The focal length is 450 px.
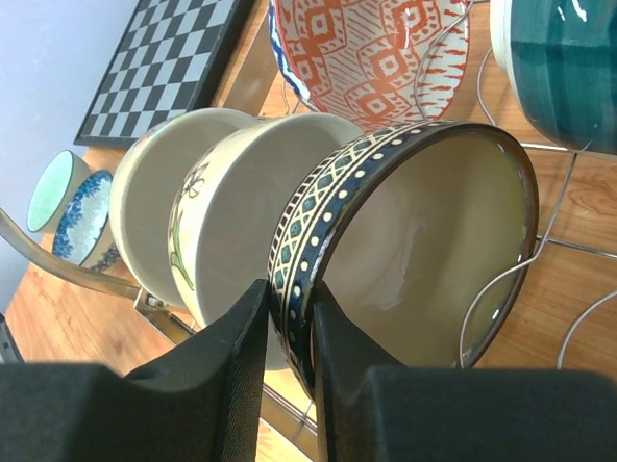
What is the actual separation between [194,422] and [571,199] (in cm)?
23.0

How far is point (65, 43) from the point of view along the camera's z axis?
26.66 inches

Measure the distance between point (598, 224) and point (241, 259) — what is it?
170 mm

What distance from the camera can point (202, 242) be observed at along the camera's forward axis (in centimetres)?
16.2

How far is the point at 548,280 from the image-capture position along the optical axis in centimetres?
21.8

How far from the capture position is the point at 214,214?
16.4 cm

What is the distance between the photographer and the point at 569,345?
202 millimetres

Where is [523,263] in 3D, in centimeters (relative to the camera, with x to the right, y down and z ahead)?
(9.4, 1.4, 19.4)

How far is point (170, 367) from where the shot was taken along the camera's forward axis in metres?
0.076

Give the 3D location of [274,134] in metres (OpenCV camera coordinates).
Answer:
(-0.013, -0.037, 0.174)

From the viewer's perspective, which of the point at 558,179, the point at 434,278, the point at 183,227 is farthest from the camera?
the point at 558,179

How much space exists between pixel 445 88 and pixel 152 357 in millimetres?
328

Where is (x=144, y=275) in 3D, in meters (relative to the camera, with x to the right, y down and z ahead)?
(-0.084, 0.023, 0.229)

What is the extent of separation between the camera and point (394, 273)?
19.6cm

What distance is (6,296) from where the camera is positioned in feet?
2.395

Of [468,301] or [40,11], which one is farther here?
[40,11]

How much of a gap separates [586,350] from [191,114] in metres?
0.217

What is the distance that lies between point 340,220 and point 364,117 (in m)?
0.147

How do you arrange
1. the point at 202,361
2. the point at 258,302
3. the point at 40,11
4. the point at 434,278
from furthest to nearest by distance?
the point at 40,11
the point at 434,278
the point at 258,302
the point at 202,361

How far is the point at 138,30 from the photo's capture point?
2.193 feet

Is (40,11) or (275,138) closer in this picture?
(275,138)

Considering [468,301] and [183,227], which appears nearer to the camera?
[183,227]

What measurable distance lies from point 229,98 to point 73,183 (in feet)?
1.026
